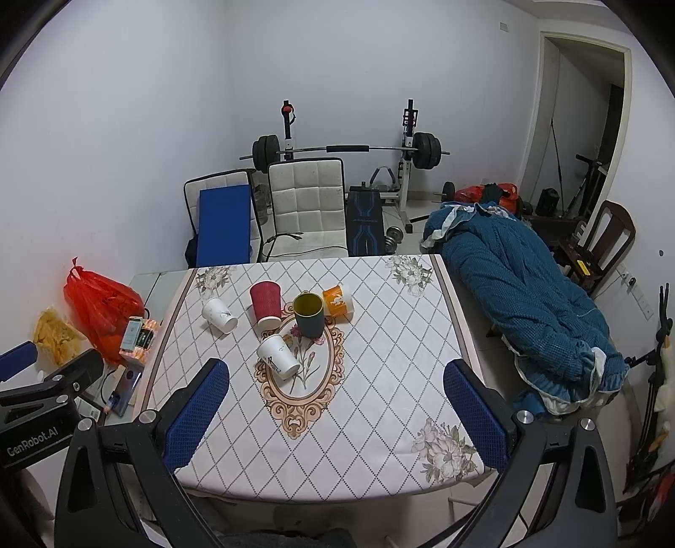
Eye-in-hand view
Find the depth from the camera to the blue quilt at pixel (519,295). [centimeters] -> Roughly 109.5 centimeters from the viewpoint.
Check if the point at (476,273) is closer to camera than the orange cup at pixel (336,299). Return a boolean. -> false
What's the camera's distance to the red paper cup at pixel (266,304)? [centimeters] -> Its depth is about 63.7 centimeters.
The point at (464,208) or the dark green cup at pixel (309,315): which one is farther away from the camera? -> The point at (464,208) sits farther back.
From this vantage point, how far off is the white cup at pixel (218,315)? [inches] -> The depth is 24.5 inches.
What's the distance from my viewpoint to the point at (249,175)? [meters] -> Estimated at 1.224 meters.
